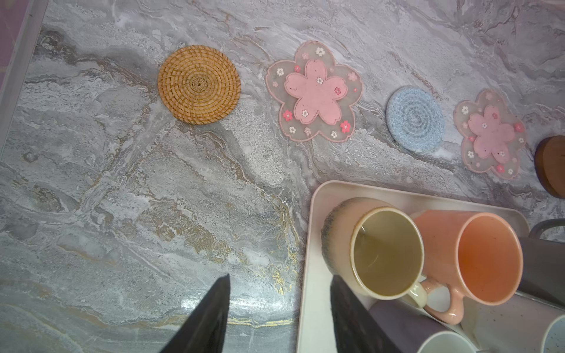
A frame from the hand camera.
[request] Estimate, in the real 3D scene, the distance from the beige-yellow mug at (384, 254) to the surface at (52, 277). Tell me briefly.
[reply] About 389 mm.
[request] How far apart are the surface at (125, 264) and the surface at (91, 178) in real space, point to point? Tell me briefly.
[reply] 107 mm or so.
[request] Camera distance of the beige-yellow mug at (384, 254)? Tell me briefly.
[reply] Approximately 244 mm.
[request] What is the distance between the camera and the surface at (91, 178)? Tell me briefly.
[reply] Estimated at 243 mm.
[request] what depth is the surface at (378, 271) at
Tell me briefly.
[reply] About 235 mm from the camera.
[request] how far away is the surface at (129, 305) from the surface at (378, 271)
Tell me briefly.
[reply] They're about 299 mm apart.
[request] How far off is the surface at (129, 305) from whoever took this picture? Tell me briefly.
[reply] Maybe 236 mm.
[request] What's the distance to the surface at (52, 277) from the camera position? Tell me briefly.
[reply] Close to 226 mm.
